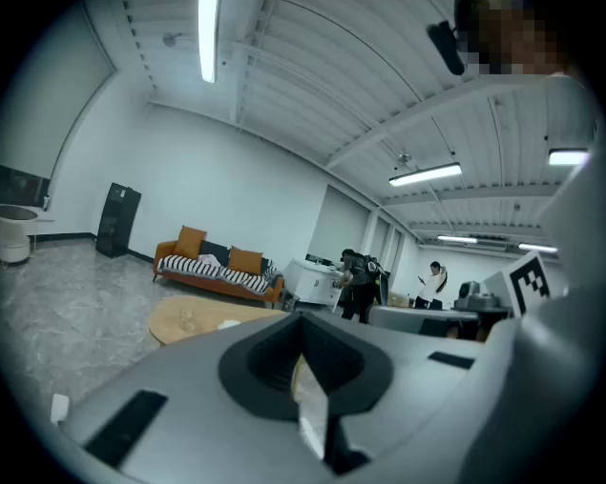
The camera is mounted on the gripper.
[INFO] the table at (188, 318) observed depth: 0.6 meters
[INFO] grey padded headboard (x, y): not in this picture
